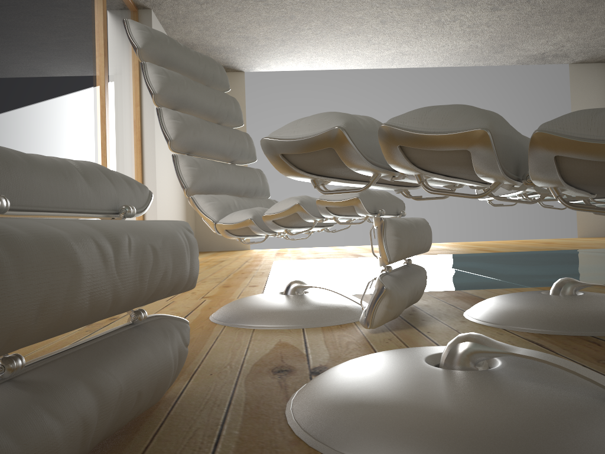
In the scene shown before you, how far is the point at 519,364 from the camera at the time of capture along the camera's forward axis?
0.79 meters

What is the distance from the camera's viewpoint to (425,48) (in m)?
6.50

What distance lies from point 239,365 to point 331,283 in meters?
1.51

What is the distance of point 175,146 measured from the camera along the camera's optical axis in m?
1.64

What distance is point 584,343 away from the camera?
46.2 inches

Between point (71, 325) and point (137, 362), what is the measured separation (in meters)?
0.20

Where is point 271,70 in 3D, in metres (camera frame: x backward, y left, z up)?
(-7.17, 0.42, 1.93)

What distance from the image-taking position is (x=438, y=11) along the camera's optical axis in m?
5.39

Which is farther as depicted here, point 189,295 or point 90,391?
point 189,295

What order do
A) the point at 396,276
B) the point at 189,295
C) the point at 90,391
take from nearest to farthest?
the point at 90,391 < the point at 396,276 < the point at 189,295

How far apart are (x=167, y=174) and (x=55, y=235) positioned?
5.19 meters

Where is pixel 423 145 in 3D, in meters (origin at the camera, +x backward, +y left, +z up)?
(-0.56, -0.13, 0.07)

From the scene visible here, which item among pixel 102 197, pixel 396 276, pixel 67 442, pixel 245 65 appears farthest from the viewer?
pixel 245 65

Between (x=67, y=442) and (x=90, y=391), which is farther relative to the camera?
(x=90, y=391)

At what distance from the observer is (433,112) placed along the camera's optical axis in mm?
565

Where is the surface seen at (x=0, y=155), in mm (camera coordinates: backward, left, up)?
(-575, 332, 62)

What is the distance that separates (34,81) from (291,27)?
3.33 m

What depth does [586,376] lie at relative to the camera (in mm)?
701

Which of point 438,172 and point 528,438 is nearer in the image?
point 528,438

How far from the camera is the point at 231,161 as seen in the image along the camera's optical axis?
6.51 feet

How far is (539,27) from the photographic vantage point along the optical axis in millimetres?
5935

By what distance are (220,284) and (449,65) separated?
5.69m

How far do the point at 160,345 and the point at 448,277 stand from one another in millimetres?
2114
